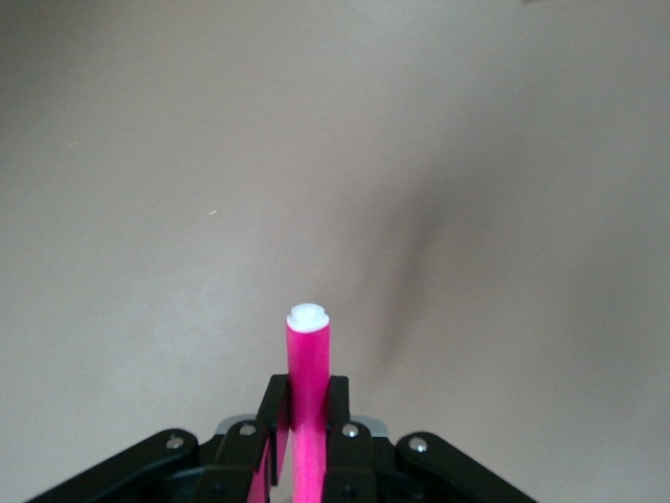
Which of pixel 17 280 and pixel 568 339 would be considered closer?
pixel 17 280

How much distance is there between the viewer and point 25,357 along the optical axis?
13.91 inches

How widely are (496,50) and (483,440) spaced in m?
0.36

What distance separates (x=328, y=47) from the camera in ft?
1.17

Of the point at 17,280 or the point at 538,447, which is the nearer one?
the point at 17,280

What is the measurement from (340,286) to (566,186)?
231 millimetres

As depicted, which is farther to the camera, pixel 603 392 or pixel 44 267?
pixel 603 392

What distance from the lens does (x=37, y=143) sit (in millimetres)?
344

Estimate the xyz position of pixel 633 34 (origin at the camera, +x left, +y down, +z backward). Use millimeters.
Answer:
(-274, -203, -373)

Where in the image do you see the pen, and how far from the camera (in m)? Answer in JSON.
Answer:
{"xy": [307, 389], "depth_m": 0.145}

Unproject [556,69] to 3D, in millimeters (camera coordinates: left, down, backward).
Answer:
(-202, -169, -370)

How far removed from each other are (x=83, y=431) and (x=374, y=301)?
0.29 m

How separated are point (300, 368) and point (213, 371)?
251 millimetres

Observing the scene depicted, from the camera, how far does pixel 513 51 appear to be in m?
0.37

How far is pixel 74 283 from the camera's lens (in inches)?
13.89

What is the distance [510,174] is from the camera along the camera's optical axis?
0.37 m

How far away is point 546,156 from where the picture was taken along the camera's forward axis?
37.4 centimetres

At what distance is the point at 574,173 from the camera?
1.233 feet
